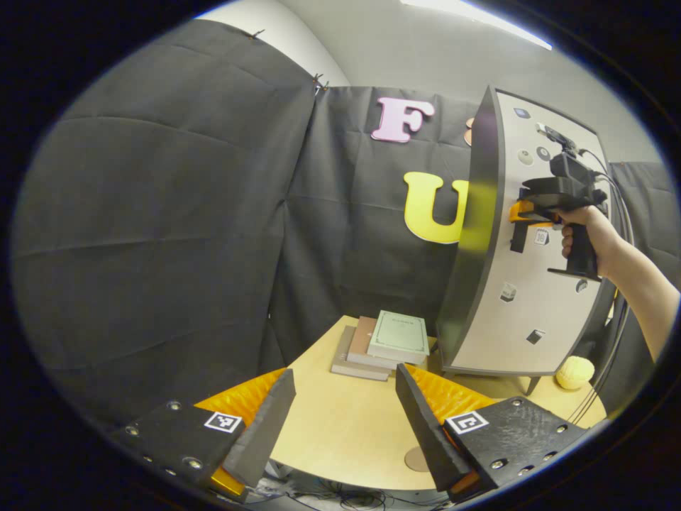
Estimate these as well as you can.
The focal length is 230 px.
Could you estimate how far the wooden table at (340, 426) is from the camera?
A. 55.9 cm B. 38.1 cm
B

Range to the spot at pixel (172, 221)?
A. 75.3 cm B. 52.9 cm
B

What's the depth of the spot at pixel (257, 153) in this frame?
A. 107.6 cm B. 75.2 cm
B

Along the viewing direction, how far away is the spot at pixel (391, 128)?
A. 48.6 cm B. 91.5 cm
B

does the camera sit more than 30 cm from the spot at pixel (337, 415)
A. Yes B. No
A

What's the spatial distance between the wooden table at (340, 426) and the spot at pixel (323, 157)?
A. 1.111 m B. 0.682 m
A

